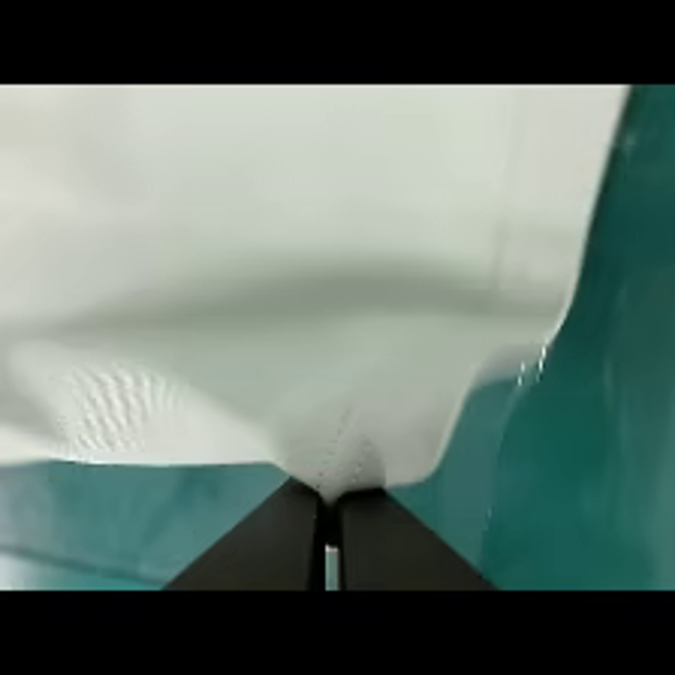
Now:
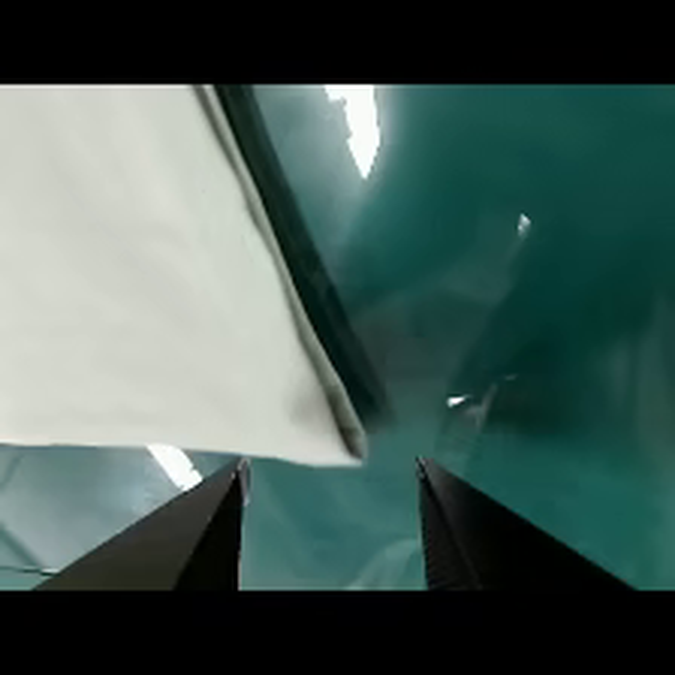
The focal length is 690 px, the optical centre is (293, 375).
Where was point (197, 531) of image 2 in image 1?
on the gripper
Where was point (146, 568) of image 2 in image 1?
on the gripper
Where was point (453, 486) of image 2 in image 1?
on the gripper
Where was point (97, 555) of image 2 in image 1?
on the gripper
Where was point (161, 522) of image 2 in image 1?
on the gripper
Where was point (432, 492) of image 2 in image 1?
on the gripper
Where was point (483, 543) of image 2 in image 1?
on the gripper
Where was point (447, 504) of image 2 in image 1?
on the gripper
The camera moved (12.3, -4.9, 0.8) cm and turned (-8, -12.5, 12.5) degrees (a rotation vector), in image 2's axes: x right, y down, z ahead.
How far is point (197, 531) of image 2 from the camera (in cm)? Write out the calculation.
Same point in image 1: it moves with the camera, so can't triangulate
Depth ≈ 12.3 cm
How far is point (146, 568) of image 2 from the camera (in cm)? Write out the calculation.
Same point in image 1: it moves with the camera, so can't triangulate
Depth ≈ 10.8 cm
